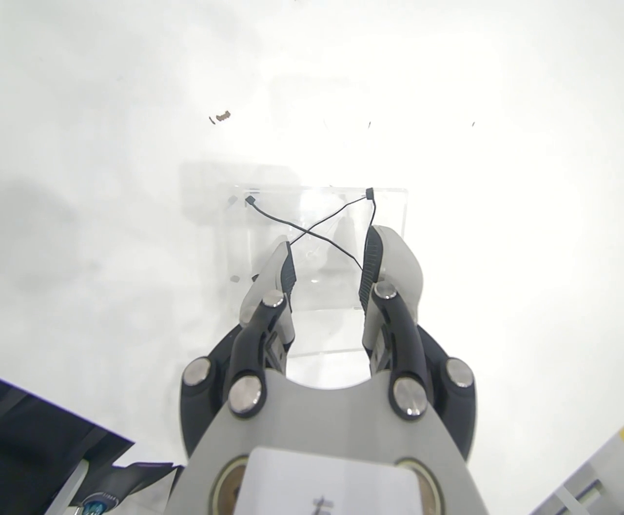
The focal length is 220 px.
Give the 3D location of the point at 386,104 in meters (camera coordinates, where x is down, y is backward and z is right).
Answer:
(-0.090, -0.142, 0.037)

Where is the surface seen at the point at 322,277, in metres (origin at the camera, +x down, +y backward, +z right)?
(0.027, -0.160, -0.006)

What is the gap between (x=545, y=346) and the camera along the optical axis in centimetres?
21.2

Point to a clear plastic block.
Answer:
[391,209]

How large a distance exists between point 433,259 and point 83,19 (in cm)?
25.2

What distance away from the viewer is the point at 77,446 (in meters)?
0.353

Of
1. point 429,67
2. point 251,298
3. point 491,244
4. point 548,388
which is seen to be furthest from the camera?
point 548,388

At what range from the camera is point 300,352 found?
0.559 ft

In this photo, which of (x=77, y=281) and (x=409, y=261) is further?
(x=77, y=281)

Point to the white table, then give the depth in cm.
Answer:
(98,147), 12.1 cm

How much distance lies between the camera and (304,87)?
0.132 meters

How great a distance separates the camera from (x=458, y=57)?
14.4 cm

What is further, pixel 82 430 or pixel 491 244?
pixel 82 430

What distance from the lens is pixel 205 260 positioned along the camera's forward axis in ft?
0.472

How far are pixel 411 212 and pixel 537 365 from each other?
21.1 cm

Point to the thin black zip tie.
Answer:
[307,231]

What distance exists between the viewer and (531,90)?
0.156 m

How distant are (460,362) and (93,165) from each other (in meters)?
0.200

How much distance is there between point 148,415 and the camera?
0.162 meters

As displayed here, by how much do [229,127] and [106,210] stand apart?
0.087m
